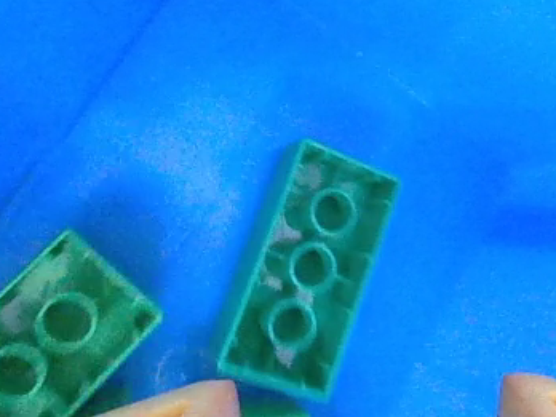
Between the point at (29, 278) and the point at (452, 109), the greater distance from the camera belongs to the point at (452, 109).
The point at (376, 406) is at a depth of 19.3 cm.
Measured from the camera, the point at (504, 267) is 17.7 cm away.
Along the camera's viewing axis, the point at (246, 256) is 17.9 cm out.
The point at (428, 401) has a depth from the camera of 17.7 cm.
